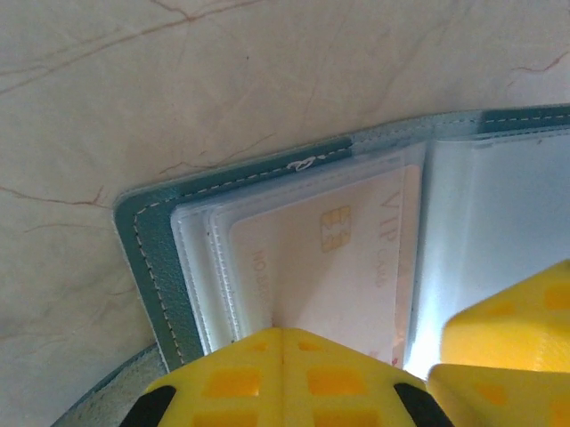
Pixel (446, 302) or the gold chip at (334, 229): which one is nearer the camera? Answer in a sentence.

The gold chip at (334, 229) is closer.

Pixel (70, 18) or pixel (161, 318): which one is nearer the camera? Answer in a sentence.

Pixel (70, 18) is closer.

Pixel (554, 129) or pixel (92, 295): which one is nearer the camera? Answer in a sentence.

Pixel (92, 295) is closer.

depth of the pale credit card at (329, 267)
Answer in a sentence.

I'd estimate 3.5 inches.

How far is pixel (370, 180) from me, looking through this camera? Tell me briefly.

Looks like 3.4 inches.

